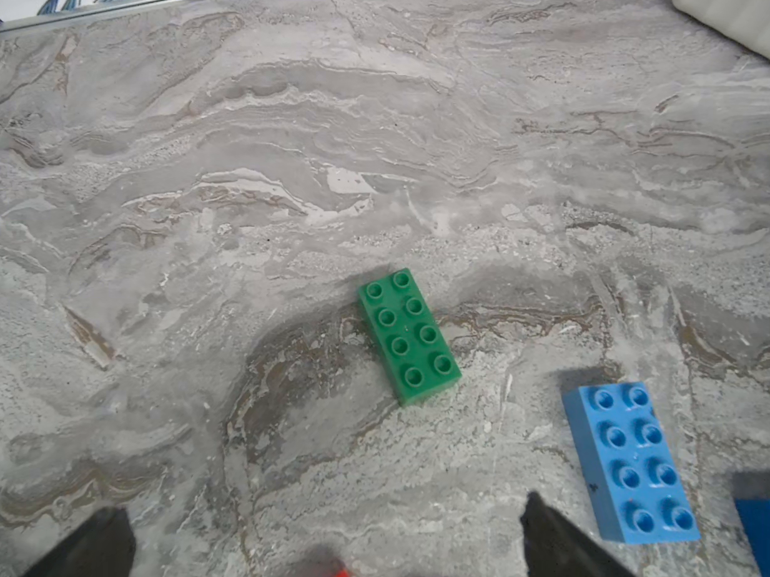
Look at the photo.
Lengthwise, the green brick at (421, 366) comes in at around 2.5 inches.
